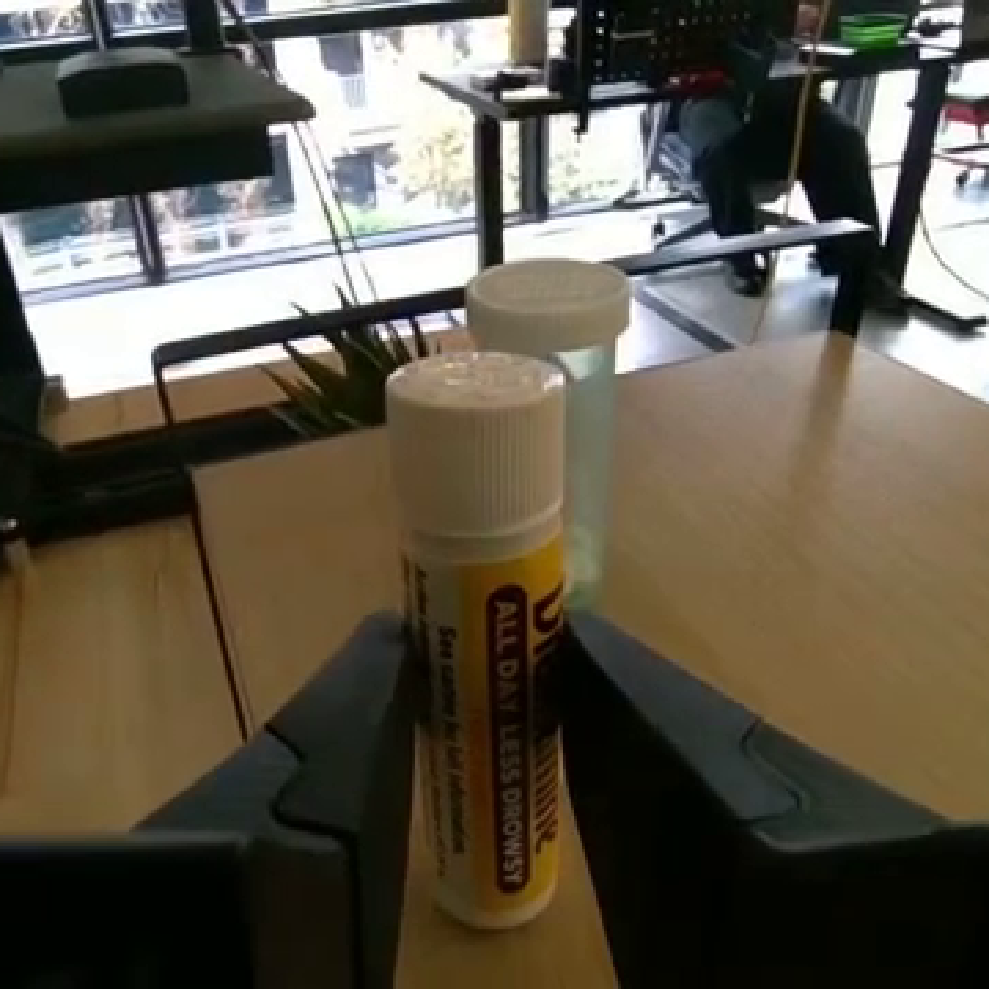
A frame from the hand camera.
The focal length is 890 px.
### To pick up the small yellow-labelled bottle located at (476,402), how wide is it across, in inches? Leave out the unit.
0.6

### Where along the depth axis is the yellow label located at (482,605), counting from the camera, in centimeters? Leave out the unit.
9.2

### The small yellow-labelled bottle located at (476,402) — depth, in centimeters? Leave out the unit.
8.6

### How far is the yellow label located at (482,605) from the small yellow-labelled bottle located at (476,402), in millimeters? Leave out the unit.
21

